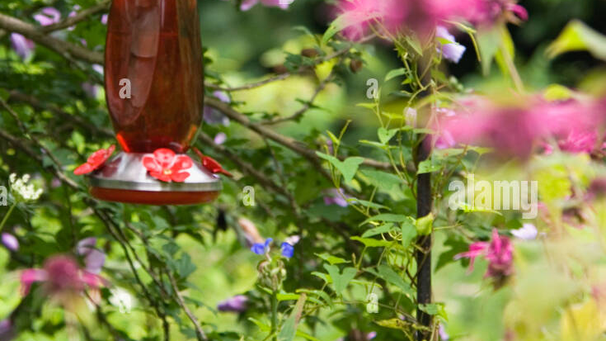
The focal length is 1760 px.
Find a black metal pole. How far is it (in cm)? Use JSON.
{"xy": [423, 64], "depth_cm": 150.1}
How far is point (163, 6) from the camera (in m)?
1.212
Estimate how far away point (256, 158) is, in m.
1.992
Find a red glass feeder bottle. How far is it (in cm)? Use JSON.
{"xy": [156, 59], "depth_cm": 121.2}
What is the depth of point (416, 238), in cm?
151.7
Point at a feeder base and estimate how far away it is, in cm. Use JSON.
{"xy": [147, 187], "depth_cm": 120.4}
